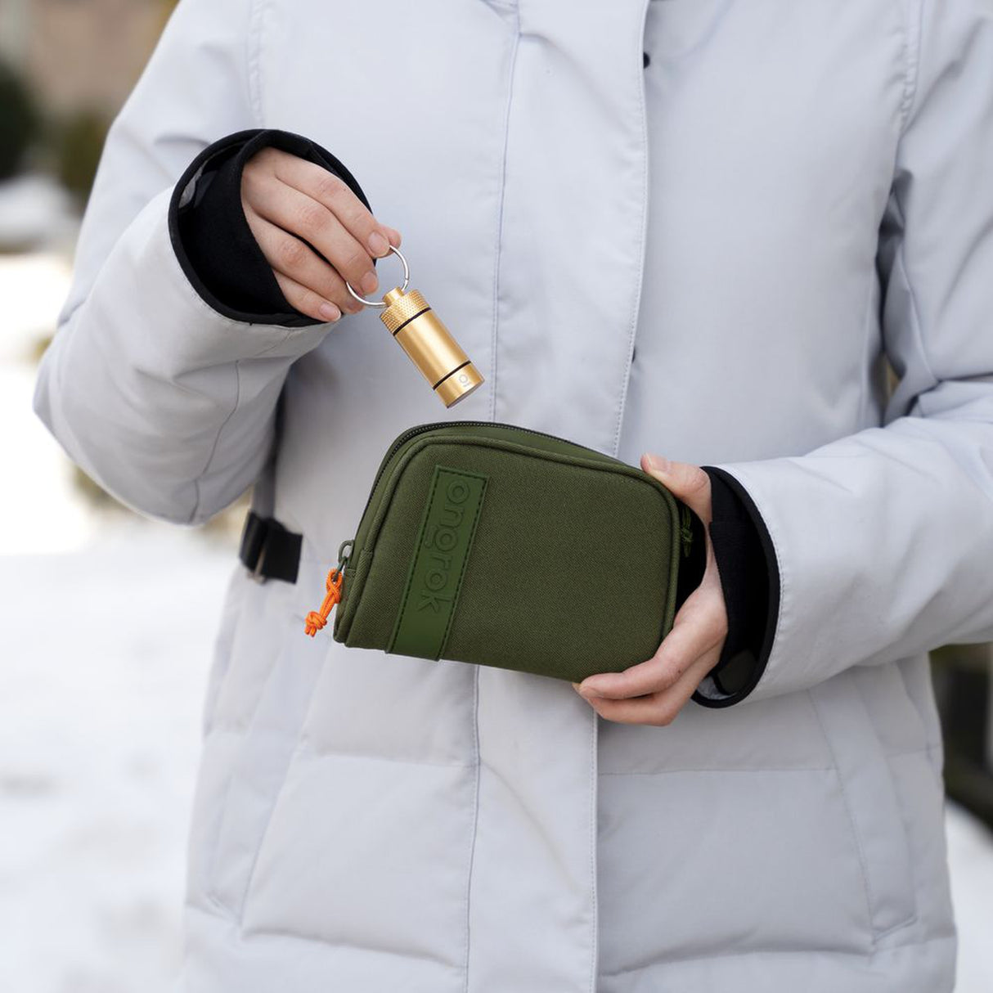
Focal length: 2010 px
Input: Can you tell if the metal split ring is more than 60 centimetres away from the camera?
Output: Yes
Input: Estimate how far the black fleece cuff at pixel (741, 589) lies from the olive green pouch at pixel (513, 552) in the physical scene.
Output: 13.2 centimetres
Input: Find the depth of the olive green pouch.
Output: 109.9 centimetres
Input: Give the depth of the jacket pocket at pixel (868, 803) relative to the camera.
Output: 120.5 centimetres
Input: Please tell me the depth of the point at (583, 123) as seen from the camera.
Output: 117.3 centimetres
